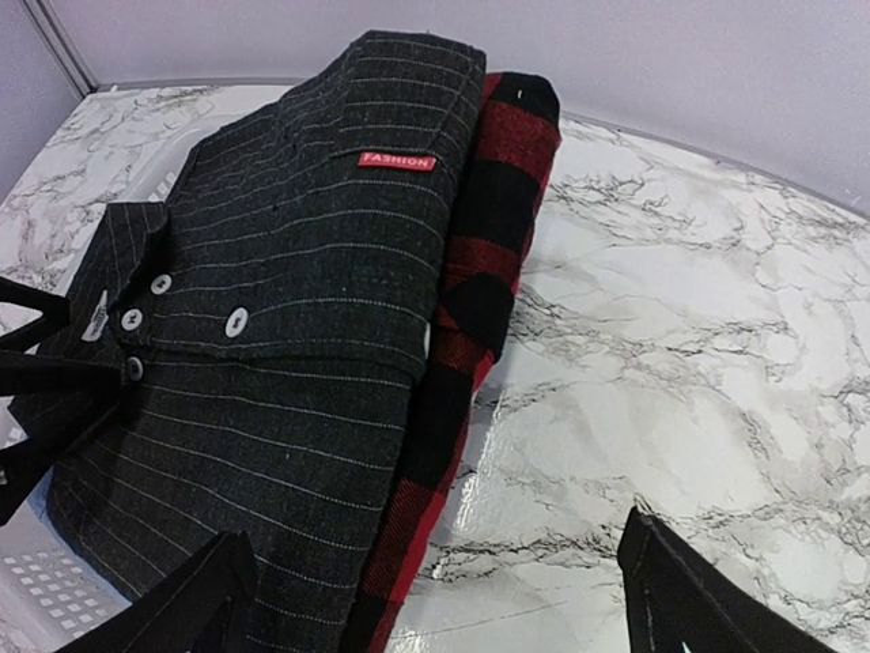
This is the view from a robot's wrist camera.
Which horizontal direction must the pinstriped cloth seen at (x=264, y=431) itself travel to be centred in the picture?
right

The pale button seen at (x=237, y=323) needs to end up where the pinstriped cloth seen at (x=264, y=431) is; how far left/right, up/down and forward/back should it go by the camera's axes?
right 15 millimetres, then down 34 millimetres, then back 16 millimetres

